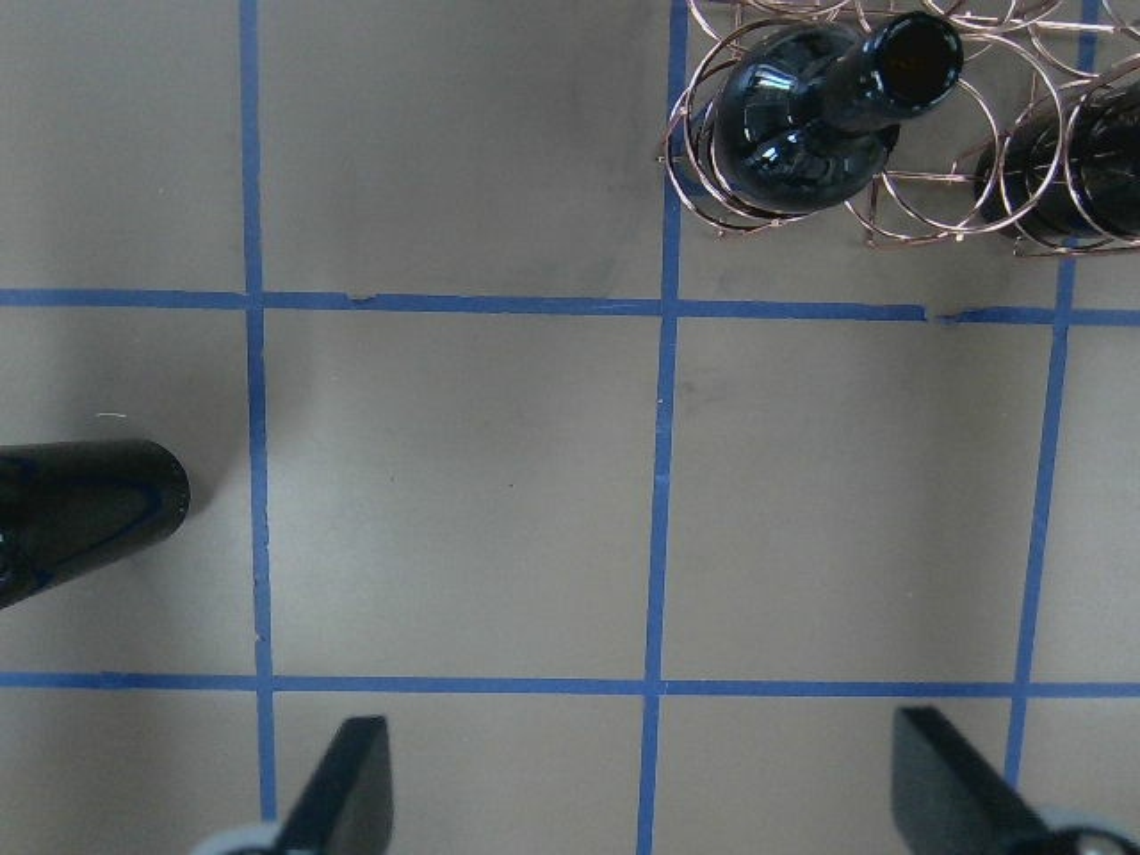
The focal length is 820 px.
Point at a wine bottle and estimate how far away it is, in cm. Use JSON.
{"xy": [809, 107], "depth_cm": 28.6}
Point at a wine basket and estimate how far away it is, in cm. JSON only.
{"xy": [939, 200], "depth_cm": 48.3}
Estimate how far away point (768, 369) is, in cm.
49.5
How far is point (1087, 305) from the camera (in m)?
0.494
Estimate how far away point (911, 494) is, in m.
0.509
